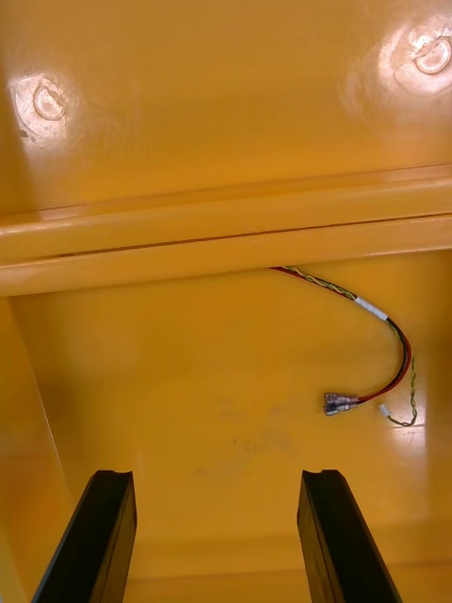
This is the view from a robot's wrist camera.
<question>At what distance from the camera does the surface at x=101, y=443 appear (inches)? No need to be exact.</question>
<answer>11 in</answer>
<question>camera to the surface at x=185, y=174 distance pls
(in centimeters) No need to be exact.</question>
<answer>21 cm</answer>
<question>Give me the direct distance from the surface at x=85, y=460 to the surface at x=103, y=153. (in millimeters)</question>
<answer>214 mm</answer>
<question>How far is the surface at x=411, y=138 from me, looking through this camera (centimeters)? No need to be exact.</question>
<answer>21 cm</answer>
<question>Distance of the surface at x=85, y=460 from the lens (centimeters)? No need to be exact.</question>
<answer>27 cm</answer>
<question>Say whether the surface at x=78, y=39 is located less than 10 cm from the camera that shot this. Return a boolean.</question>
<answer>False</answer>
